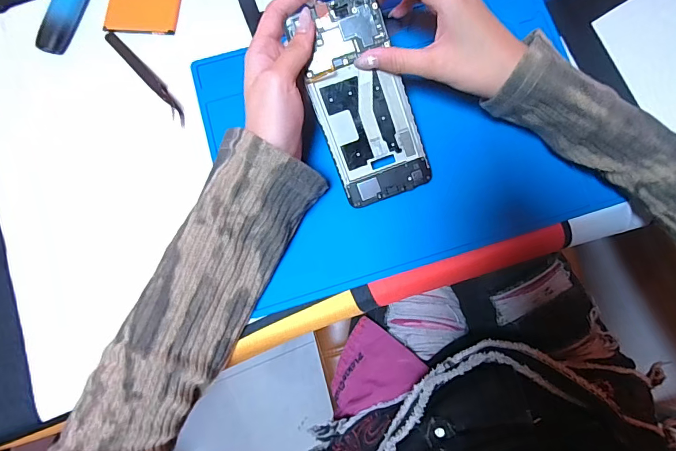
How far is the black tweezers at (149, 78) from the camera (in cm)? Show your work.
Opposite edges: (106, 31), (184, 117)
Actual size parallel to the image plane ≈ 10.0 cm
Size in pixels = sqrt((184 - 106)^2 + (117 - 31)^2) = 116 px
Focal length ≈ 400 px
Distance from the camera = focal length * actual size / size in pixels = 400 * 10.0 / 116 = 34.5 cm
